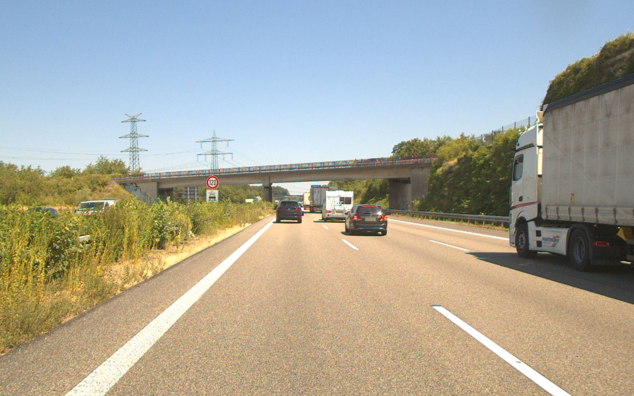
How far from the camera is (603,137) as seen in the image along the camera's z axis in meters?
14.2

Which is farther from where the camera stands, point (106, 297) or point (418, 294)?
point (418, 294)

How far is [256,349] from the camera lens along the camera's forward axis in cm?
664

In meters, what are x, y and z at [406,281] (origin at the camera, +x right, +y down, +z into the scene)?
(1.77, 1.58, 12.63)

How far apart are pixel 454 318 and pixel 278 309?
247cm

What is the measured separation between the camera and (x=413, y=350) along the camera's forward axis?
21.9 ft

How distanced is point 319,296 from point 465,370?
185 inches

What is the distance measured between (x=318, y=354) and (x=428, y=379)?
1.24 m

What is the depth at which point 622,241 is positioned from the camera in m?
13.5

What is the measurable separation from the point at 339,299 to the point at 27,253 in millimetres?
4907

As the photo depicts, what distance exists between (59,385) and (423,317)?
4964 millimetres

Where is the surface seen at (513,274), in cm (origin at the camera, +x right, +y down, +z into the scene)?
(429, 160, 1395)

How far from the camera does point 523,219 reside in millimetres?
18934

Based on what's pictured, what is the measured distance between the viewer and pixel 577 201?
50.1 feet

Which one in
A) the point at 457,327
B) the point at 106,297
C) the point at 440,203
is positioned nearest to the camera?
the point at 457,327

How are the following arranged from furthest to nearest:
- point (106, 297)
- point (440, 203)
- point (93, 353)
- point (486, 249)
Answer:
point (440, 203) → point (486, 249) → point (106, 297) → point (93, 353)

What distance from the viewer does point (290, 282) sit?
12.3 meters

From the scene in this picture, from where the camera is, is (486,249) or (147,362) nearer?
(147,362)

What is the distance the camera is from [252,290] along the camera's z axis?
36.5ft

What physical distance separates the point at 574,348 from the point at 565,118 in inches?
414

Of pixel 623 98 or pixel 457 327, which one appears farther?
pixel 623 98

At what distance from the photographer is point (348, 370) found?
19.0 feet

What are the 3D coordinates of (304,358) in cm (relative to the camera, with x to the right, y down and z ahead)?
(-13, 151, 624)
